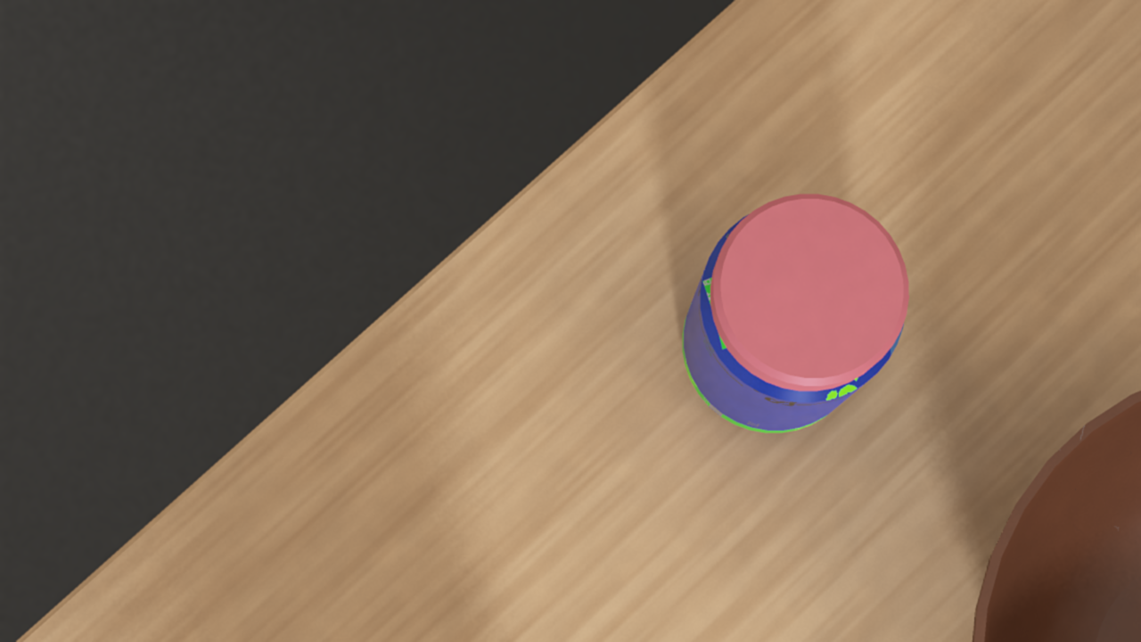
Prompt: For this photo, is the point at (516, 61) or the jar at (794, 312) closer to the camera?
Response: The jar at (794, 312).

Prompt: How far is the jar at (794, 312) located from the point at (762, 223)?
Response: About 1.1 inches.

Prompt: What's the straight distance from the point at (88, 222) over to the point at (516, 61)?
Response: About 13.1 inches.

Prompt: Which is nearer to the camera, would you say: the point at (45, 539) or the point at (810, 315)?
Response: The point at (810, 315).

Prompt: I'd like the distance from the camera to the point at (88, 222).
Response: About 51.6 inches.

Prompt: Tell which is farther away: the point at (1080, 622) or the point at (762, 223).
Response: The point at (1080, 622).

